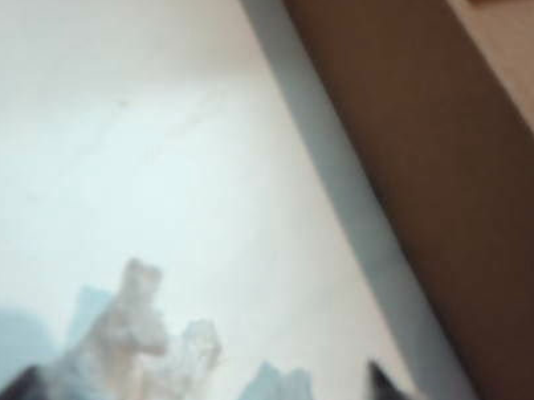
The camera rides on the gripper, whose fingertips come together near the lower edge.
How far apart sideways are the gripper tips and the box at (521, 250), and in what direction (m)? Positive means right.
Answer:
0.058
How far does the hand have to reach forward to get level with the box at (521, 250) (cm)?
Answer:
2.6
